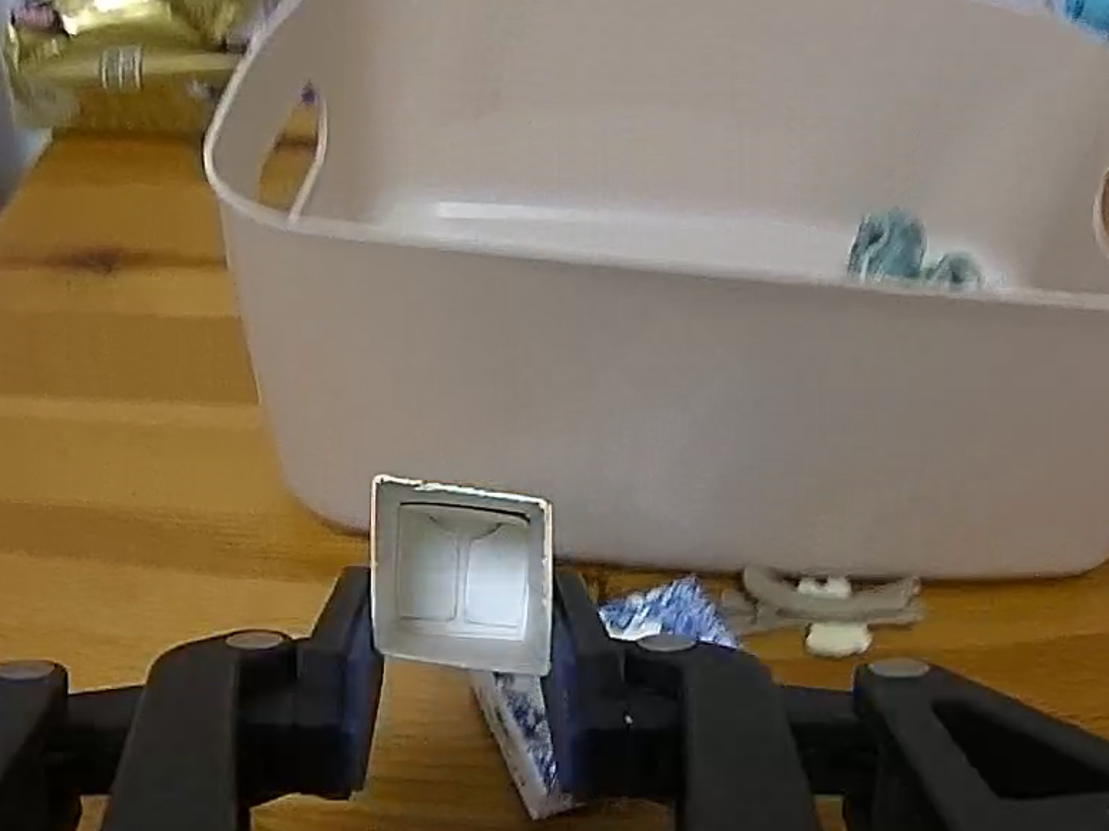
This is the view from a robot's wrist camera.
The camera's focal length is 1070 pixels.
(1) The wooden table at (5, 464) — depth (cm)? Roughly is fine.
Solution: 33 centimeters or so.
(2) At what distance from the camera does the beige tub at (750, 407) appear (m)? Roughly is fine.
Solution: That's 0.24 meters.
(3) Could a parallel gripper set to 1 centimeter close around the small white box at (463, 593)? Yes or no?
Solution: no
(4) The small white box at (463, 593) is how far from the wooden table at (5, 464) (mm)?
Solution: approx 247 millimeters
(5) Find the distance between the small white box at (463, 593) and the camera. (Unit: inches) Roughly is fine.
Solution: Around 5 inches.
